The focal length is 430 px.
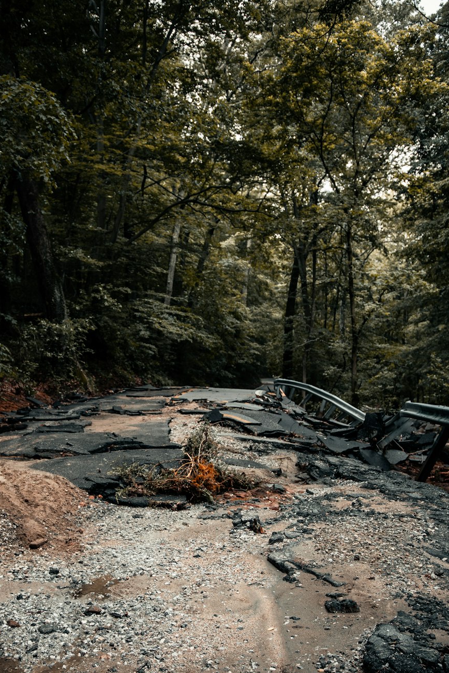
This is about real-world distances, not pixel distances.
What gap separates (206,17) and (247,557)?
56.2 ft

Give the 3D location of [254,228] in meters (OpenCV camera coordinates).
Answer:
(1.09, -4.00, 16.03)

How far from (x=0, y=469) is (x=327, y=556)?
3.15 meters

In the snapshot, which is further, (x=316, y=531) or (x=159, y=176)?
(x=159, y=176)

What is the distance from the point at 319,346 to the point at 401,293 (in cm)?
469

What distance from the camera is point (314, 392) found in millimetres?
10397

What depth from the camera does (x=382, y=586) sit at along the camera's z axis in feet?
8.62

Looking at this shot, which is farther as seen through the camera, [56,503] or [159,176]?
[159,176]

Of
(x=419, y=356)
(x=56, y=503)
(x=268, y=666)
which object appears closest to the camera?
(x=268, y=666)

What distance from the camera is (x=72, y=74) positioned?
12.2 meters

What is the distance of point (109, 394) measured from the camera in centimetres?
1270

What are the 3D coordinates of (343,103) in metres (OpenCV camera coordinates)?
(3.72, -7.30, 13.69)

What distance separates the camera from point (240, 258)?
859 inches

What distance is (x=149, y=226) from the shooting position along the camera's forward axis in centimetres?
1668

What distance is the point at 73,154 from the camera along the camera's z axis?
44.6ft

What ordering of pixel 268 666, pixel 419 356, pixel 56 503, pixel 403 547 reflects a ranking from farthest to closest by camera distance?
pixel 419 356, pixel 56 503, pixel 403 547, pixel 268 666

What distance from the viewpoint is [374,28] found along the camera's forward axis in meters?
19.9

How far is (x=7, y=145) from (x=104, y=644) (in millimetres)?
7465

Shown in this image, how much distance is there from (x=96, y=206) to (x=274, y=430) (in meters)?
15.3

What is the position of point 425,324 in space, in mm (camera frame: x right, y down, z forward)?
(7051, -410, 15312)

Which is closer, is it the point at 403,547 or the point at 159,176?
the point at 403,547

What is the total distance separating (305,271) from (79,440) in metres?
19.2

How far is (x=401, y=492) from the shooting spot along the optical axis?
4628 millimetres
